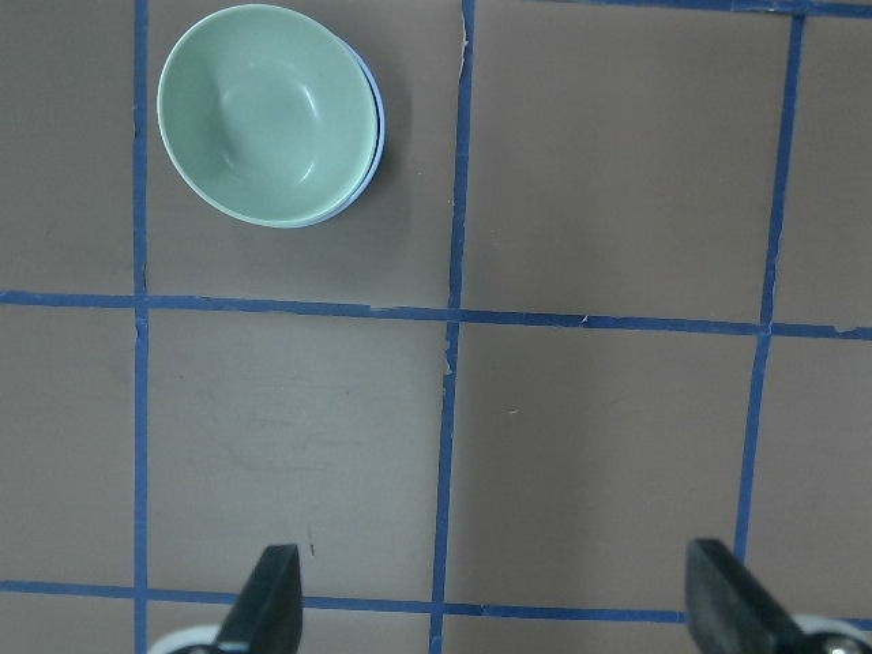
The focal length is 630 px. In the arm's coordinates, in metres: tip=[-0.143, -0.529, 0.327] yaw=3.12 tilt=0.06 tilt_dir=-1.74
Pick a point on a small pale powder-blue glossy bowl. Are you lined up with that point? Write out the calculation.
Small pale powder-blue glossy bowl: at (379, 130)
Going straight down, the gripper lands at: (455, 377)
Offset right in the picture: about -0.051 m
Offset up in the picture: about 0.178 m
Picture right, in the arm's axes = (cos(yaw), sin(yaw)) = (cos(3.12), sin(3.12)) = (-1.000, 0.022)
Picture up, in the arm's axes = (-sin(yaw), cos(yaw)) = (-0.022, -1.000)
Move = offset right * picture right + offset up * picture up = -0.051 * (-1.000, 0.022) + 0.178 * (-0.022, -1.000) = (0.047, -0.179) m
Target = tip + move = (-0.143, -0.529) + (0.047, -0.179) = (-0.096, -0.708) m
Length of the move = sqrt(0.047^2 + (-0.179)^2) = 0.185 m
Lined up (within 0.02 m)? 0.185 >= 0.02, so no
